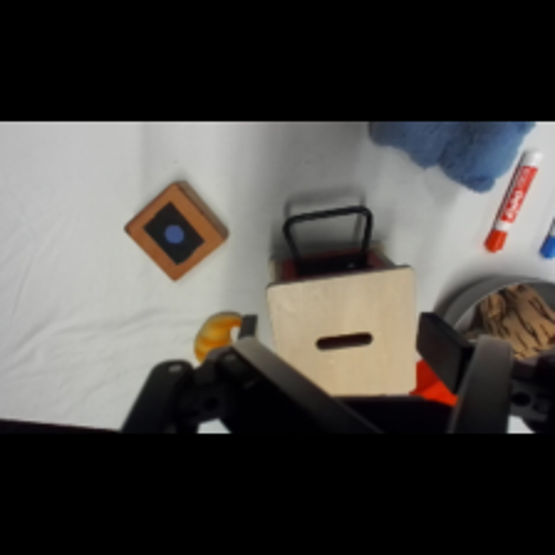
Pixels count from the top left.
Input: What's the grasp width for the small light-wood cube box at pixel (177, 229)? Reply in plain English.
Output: Best guess: 3.7in.
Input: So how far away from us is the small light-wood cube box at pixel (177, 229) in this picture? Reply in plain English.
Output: It's about 14.4in away.
